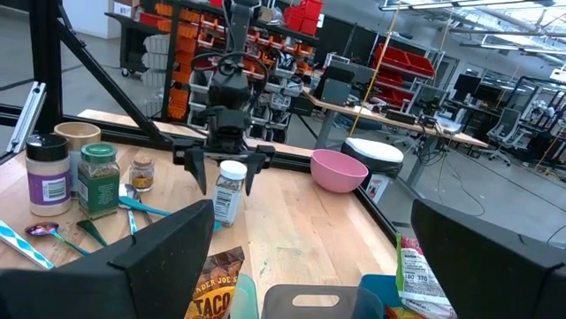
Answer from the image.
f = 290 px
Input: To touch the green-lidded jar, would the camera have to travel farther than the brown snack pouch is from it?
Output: yes
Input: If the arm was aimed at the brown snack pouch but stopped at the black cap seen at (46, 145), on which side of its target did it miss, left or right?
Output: left
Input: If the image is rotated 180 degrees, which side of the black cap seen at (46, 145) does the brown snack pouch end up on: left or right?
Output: left
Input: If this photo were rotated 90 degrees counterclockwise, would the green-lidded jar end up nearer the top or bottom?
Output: bottom
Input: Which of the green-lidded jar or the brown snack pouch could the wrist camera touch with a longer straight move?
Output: the green-lidded jar
